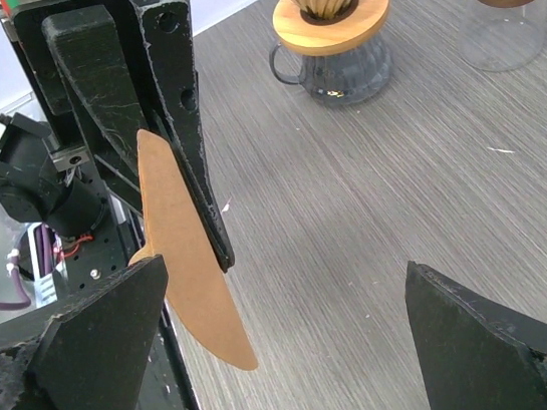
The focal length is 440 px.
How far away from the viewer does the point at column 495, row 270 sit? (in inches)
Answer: 14.5 in.
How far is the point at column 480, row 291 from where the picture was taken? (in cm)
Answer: 36.3 cm.
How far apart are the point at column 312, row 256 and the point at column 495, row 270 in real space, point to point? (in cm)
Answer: 16.6 cm.
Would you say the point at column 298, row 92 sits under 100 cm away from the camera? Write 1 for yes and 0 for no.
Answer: 1
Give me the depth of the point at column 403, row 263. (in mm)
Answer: 397 mm.
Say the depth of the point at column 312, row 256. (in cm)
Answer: 42.7 cm.
